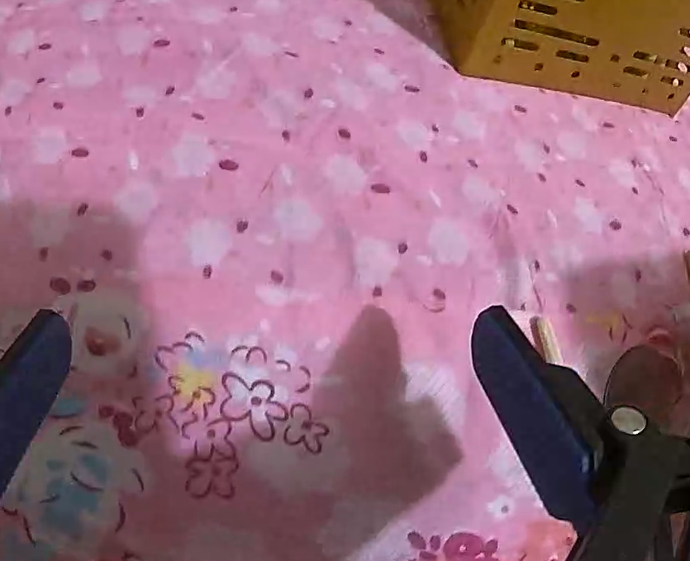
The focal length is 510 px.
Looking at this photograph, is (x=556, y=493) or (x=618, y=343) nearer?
(x=556, y=493)

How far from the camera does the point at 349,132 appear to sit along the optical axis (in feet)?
0.602

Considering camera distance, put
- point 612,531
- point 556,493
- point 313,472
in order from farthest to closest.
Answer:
point 313,472, point 556,493, point 612,531

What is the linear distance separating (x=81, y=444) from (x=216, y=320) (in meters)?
0.053

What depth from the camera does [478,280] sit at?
16.9cm

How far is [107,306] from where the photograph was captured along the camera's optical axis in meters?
0.137

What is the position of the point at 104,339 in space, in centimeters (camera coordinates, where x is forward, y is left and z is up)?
(13.3, 6.7, -1.9)

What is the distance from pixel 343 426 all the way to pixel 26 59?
7.30 inches

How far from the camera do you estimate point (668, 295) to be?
0.606ft

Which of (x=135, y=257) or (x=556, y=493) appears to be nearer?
(x=556, y=493)

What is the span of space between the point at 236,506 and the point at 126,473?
0.030m

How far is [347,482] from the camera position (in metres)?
0.134

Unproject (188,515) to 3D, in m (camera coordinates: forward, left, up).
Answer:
(0.121, 0.038, -0.064)

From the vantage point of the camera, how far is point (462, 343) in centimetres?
15.8

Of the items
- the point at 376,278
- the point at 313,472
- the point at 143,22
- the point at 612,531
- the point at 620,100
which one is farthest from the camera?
the point at 620,100

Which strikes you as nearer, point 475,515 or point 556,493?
point 556,493

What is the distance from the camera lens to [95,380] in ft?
0.422

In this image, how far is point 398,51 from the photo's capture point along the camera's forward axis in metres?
0.210

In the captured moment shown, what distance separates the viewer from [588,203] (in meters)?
0.195

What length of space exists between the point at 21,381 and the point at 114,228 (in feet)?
0.249

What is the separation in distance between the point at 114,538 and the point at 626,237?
8.26 inches

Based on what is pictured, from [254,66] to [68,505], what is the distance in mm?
170

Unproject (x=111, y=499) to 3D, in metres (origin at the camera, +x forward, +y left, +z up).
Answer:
(0.117, 0.058, -0.061)
